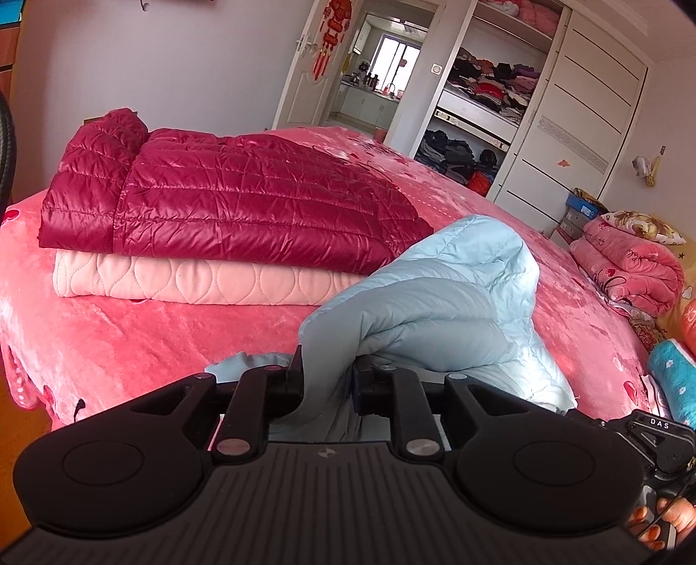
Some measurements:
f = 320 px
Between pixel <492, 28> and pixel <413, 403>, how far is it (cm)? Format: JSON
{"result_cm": 298.9}
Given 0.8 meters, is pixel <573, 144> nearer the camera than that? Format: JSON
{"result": false}
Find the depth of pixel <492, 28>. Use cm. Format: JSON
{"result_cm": 181.4}
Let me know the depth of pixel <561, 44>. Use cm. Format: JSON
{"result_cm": 145.1}
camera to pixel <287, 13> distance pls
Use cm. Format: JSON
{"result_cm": 163.3}
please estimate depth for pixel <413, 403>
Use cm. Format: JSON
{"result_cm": 7.9}
